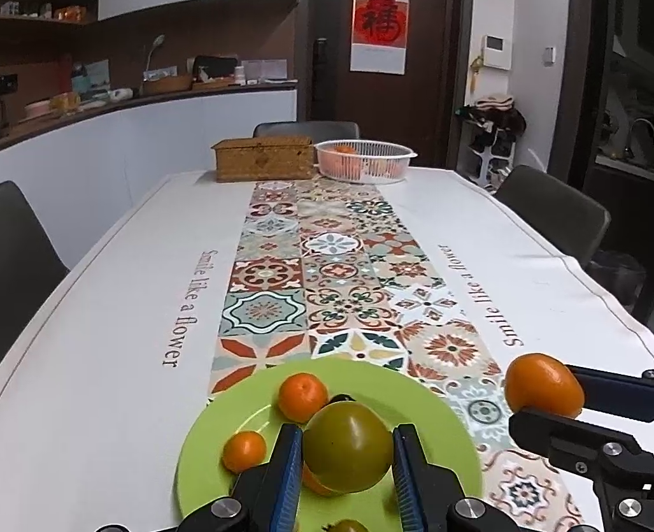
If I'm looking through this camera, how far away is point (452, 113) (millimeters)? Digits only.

2174

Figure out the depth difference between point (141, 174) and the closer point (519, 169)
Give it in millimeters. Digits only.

970

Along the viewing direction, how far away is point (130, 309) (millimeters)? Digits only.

456

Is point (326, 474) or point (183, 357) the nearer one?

point (326, 474)

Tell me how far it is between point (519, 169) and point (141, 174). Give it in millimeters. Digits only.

1732

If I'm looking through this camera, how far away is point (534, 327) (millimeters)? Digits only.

428

